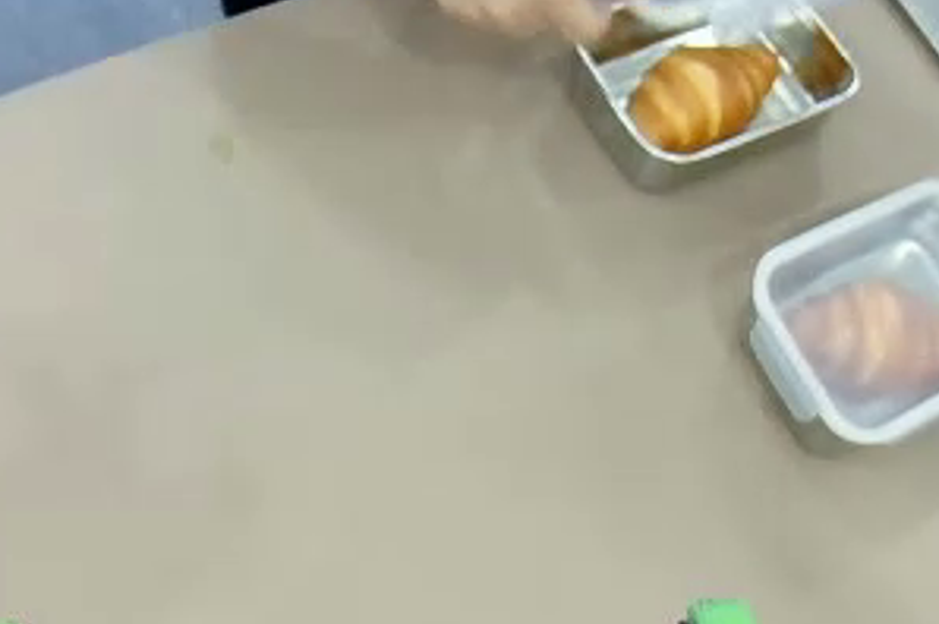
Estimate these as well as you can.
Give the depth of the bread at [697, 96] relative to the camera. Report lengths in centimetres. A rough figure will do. It's roughly 72 centimetres from the lens.
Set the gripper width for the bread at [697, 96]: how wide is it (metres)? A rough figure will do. It measures about 0.07 metres.
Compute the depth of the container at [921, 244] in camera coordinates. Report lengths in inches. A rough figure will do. Looks like 28 inches.
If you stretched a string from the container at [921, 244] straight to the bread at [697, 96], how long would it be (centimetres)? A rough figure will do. About 19 centimetres.
